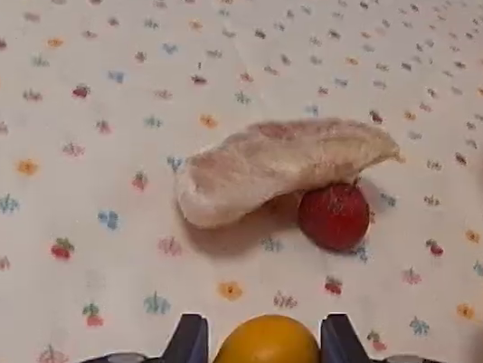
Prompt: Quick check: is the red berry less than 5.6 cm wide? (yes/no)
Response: Yes

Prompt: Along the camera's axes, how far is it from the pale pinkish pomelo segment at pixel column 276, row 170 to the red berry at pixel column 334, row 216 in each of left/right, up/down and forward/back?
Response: Right: 1.9 cm, down: 1.5 cm, forward: 0.6 cm

